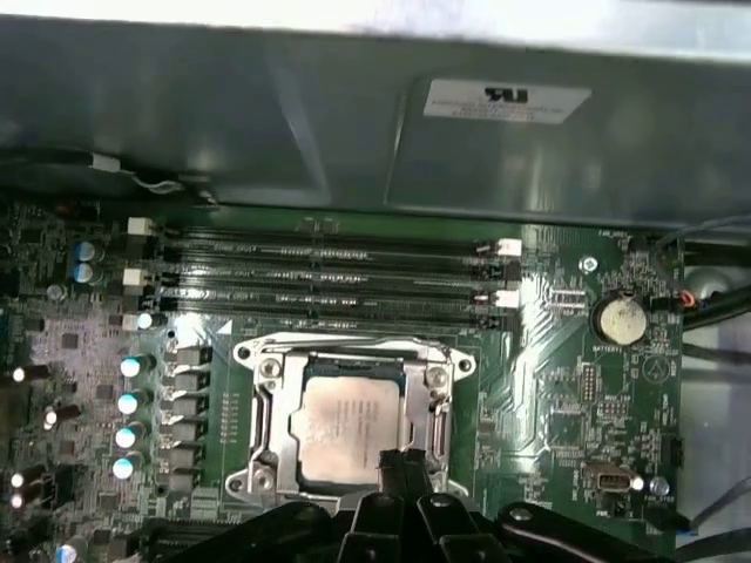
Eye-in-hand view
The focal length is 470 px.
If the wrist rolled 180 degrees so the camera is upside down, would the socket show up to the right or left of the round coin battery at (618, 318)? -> right
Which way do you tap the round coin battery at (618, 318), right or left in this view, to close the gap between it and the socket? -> left
